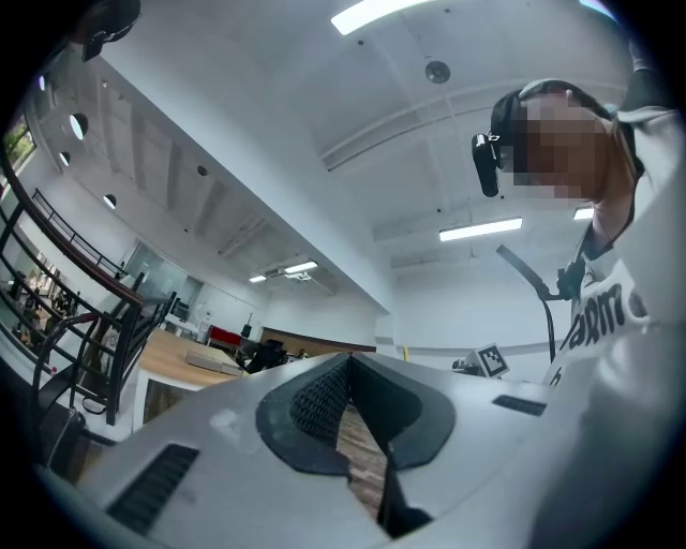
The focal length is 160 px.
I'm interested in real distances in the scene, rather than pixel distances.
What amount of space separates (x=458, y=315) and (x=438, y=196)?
2.26 metres

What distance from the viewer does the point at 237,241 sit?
4418 mm

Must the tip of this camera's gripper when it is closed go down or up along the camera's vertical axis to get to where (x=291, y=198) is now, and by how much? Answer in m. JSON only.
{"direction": "up", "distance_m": 0.851}

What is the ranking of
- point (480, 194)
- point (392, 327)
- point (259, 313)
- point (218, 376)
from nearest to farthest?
1. point (218, 376)
2. point (480, 194)
3. point (392, 327)
4. point (259, 313)

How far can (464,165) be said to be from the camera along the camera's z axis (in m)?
1.61

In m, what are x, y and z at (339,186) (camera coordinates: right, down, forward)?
(-0.111, -1.366, 2.344)

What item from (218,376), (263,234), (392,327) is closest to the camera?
(218,376)

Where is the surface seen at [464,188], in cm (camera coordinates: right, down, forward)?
(178.3, -128.1, 194.2)

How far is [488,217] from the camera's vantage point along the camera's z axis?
7.116 feet

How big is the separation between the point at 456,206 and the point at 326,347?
175.30 inches

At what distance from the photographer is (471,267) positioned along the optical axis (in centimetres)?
295.7

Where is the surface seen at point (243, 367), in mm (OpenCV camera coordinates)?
(-1661, 1533, 2136)

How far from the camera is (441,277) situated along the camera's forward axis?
3.29 m

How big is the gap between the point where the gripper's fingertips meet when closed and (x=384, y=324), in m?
3.49

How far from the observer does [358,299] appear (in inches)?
174.16

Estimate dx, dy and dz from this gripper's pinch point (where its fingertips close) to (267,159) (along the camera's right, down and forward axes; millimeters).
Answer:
(-826, -1236, 1260)

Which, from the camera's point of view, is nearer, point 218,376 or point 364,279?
point 218,376

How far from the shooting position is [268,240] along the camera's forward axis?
4302 mm

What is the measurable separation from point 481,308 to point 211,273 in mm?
8143

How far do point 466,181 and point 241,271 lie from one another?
7423 mm

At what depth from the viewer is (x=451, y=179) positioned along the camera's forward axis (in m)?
1.91

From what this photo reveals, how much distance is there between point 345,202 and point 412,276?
92.25 inches

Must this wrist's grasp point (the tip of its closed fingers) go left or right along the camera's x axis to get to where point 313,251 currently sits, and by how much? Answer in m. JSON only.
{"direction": "left", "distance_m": 0.398}

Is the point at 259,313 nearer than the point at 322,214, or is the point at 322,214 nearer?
the point at 322,214

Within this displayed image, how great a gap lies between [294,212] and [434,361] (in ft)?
11.39

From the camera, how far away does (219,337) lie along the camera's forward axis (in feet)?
14.78

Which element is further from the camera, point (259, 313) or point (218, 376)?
point (259, 313)
